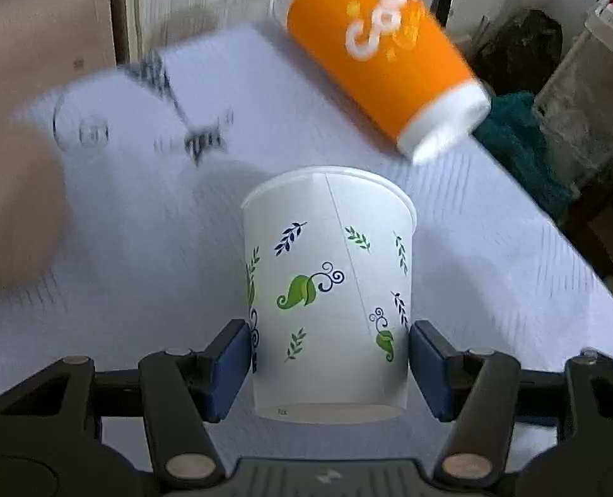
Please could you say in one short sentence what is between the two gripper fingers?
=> A white paper cup with a leaf pattern is between the gripper fingers.
Which is the more distant of the point near (610, 84) and pixel (111, 386)?
=> the point near (610, 84)
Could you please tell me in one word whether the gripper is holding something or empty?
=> Holding
Can you tell how far pixel (405, 131) is from the camera?
=> 0.245m
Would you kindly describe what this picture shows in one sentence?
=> A black gripper with dark bluish fingertips holds a white paper cup decorated with green and blue leaves, with an orange and white cup lying behind it on a pale surface.
